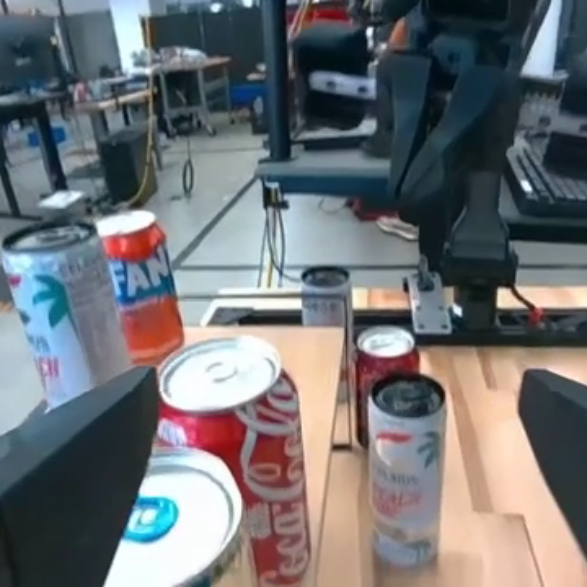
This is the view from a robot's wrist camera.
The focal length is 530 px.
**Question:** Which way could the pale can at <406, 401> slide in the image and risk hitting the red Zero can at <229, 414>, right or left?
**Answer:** left

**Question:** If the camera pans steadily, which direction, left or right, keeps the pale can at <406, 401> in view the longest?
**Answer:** right

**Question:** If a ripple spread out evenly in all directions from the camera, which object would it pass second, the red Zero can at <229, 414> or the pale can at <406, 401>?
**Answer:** the pale can

